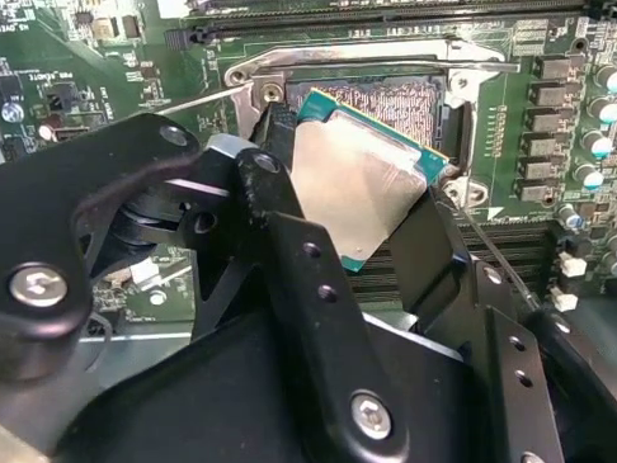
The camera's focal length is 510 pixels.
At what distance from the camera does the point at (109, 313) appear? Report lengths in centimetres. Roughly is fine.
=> 25
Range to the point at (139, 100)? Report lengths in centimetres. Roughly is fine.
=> 19
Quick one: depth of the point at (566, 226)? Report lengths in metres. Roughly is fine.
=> 0.21
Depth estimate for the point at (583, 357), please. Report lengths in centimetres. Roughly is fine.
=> 10
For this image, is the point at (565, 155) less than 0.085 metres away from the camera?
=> No.
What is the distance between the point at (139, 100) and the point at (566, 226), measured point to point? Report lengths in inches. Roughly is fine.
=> 7
